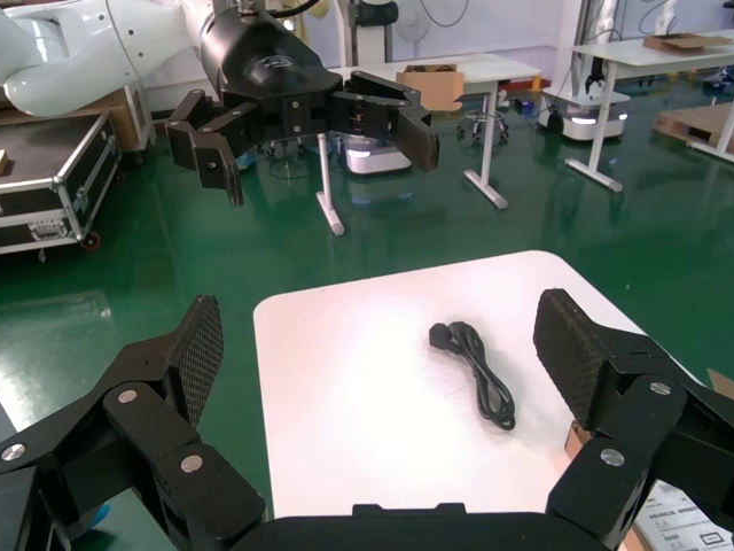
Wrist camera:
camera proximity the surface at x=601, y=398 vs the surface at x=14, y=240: The surface at x=601, y=398.
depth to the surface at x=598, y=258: 2.34 m.
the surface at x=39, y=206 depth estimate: 2.20 m.
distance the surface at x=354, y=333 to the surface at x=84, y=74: 0.50 m.
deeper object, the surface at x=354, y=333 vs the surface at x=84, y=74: The surface at x=354, y=333.
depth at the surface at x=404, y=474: 0.57 m.
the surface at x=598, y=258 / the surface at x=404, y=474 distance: 2.06 m.
